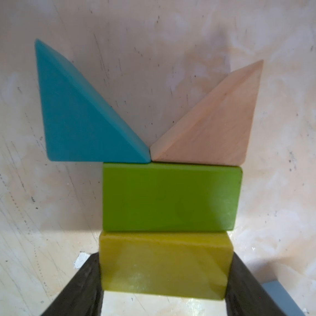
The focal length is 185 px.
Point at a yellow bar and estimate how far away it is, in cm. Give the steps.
Location: (165, 248)
Endpoints: (100, 265), (230, 266)
Size in pixels = sqrt((230 - 100)**2 + (266 - 265)**2) = 130 px
Physical size ~ 5.7 cm
Distance = focal length * physical size / size in pixels = 185 * 5.7 / 130 = 8.1 cm
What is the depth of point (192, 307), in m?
0.13
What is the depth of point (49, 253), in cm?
11.2
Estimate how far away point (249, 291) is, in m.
0.07
